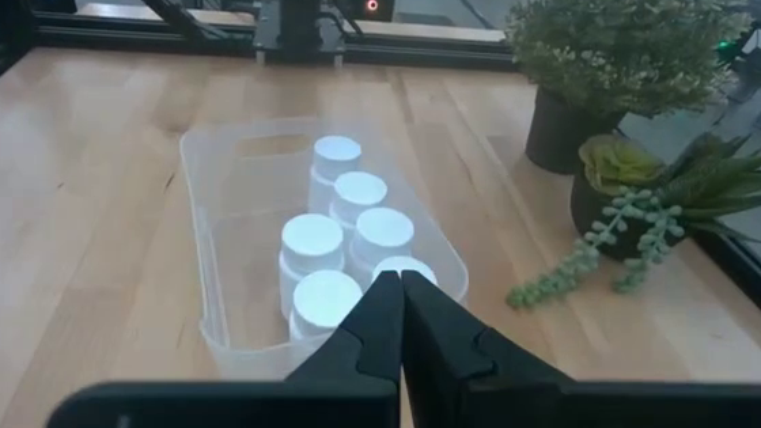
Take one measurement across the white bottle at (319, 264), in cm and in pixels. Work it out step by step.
Physical size ≈ 3.9 cm
Opposite edges: (279, 266), (344, 264)
Apparent size = √((344 − 279)² + (266 − 264)²) = 65 px
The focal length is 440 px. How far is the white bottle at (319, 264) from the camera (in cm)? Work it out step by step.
Depth = focal length × physical size ÷ apparent size = 440 × 3.9 ÷ 65 = 26.4 cm
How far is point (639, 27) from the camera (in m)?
0.337
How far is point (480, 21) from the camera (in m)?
3.399
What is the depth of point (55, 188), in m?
0.375
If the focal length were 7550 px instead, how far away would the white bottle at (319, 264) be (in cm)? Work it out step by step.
Depth = focal length × physical size ÷ apparent size = 7550 × 3.9 ÷ 65 = 453.0 cm
